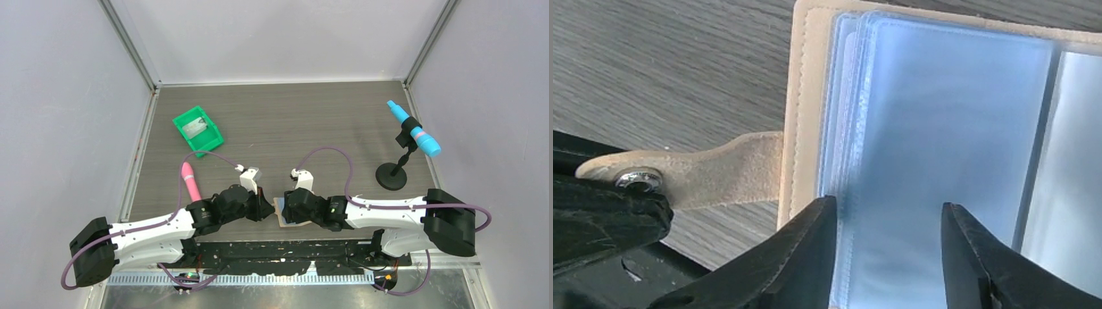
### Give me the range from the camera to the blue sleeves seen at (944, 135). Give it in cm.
roughly 15.1 cm

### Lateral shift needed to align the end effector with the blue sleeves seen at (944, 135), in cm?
right 1.8 cm

